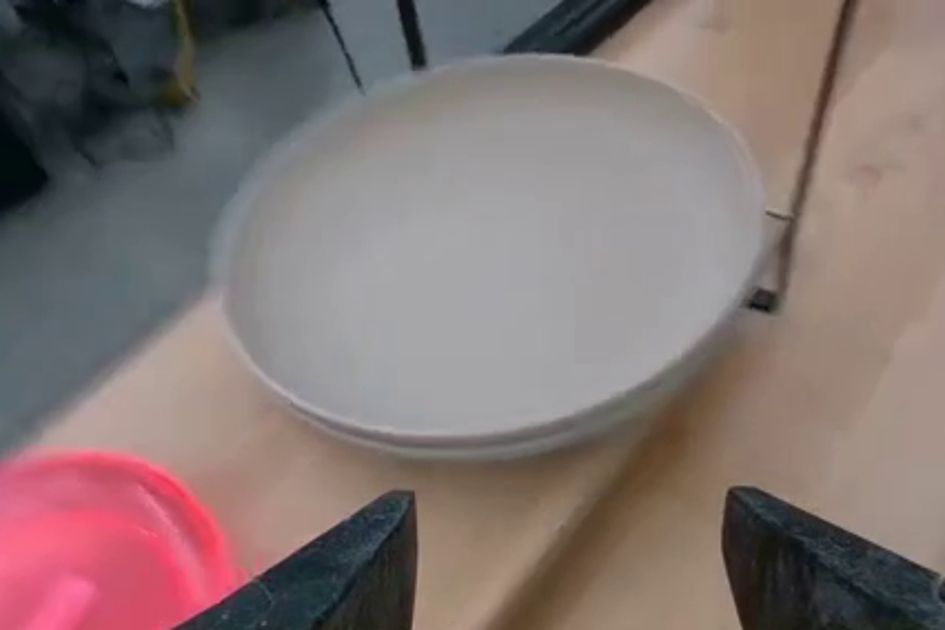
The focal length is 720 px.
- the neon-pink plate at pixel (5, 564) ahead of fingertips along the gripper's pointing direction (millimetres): 105
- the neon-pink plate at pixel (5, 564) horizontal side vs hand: left
